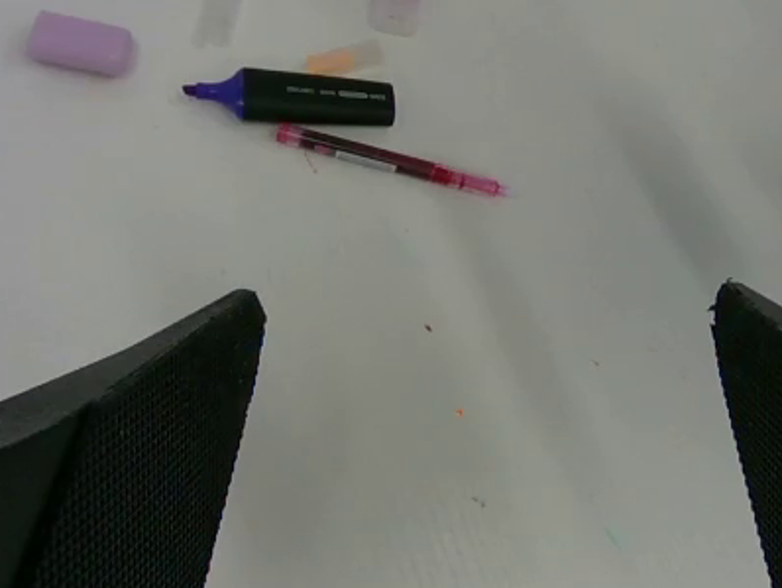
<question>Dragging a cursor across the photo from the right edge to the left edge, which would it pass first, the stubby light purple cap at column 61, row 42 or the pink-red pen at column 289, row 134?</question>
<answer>The pink-red pen.</answer>
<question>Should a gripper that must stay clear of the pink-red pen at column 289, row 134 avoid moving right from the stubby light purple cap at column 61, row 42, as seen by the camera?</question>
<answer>Yes.</answer>
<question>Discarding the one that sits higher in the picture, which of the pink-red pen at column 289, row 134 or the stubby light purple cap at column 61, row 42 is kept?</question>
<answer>The pink-red pen.</answer>
